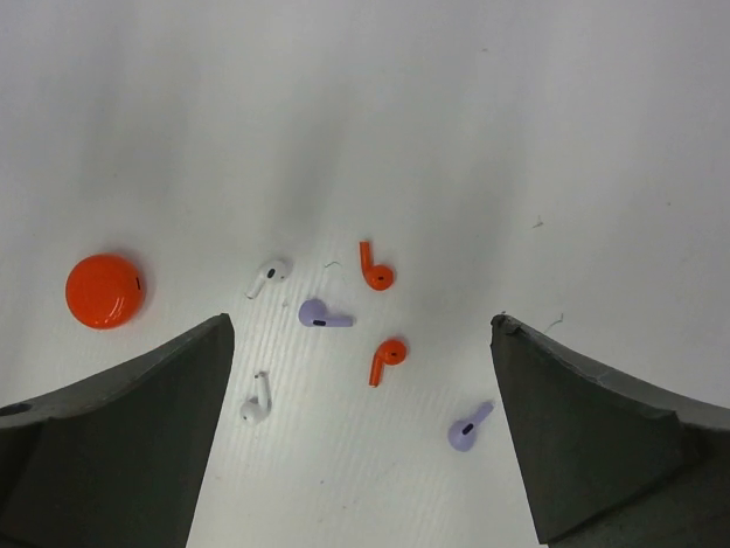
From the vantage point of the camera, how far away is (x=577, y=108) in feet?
0.849

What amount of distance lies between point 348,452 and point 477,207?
0.555ft

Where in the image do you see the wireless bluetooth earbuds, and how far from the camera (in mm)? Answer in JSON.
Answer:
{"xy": [324, 316], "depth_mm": 277}

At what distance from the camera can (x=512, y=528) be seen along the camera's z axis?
0.268m

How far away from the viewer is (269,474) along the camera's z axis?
0.954 feet

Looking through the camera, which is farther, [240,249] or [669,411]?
[240,249]

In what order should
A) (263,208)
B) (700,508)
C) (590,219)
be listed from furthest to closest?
(263,208)
(590,219)
(700,508)

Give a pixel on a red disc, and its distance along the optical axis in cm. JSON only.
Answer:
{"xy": [103, 289], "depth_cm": 28.4}

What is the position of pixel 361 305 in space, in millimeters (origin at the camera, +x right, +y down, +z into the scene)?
(-2, 19, 280)

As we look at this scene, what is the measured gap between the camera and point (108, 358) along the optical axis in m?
0.307

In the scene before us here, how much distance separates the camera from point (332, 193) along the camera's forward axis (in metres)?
0.282

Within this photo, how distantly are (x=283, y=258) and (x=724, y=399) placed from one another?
0.266 m

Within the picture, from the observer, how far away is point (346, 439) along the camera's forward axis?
0.928 feet

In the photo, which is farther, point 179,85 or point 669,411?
point 179,85

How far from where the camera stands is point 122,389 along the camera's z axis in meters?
0.086

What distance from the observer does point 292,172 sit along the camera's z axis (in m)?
0.285

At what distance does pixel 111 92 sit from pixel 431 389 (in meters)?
0.286

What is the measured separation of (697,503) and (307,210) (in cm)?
24.8

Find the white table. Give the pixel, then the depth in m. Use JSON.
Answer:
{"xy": [461, 132], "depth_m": 0.269}

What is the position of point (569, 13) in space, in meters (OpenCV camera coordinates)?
(0.117, -0.150, 0.258)
